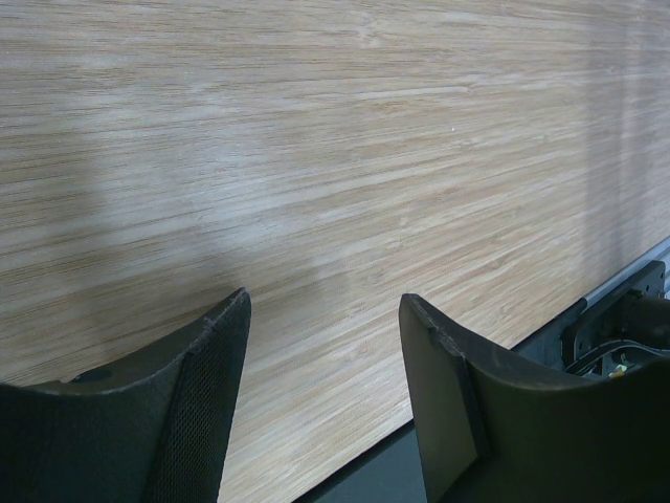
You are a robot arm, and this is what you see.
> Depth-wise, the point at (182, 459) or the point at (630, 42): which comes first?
The point at (182, 459) is the nearer one.
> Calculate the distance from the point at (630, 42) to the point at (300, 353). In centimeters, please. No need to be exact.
Roughly 36 cm in a straight line.
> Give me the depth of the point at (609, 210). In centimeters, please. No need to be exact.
34 cm or so.
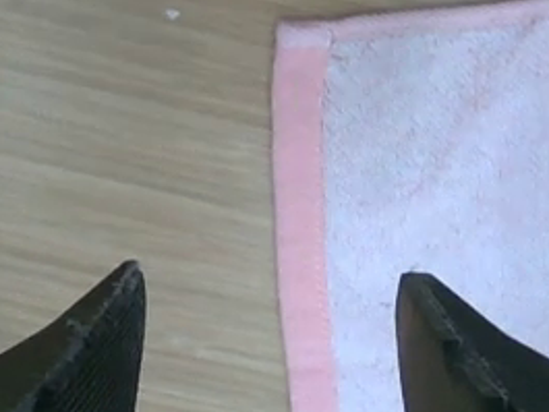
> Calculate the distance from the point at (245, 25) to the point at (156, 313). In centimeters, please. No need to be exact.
Roughly 10 cm in a straight line.
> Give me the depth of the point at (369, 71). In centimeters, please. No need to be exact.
25 cm or so.
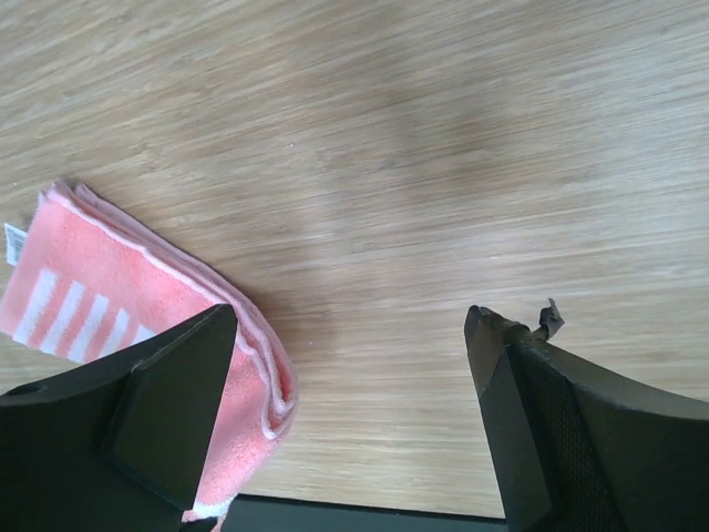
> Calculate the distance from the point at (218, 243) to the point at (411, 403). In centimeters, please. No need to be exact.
Roughly 15 cm in a straight line.
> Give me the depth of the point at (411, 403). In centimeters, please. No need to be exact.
27 cm or so.
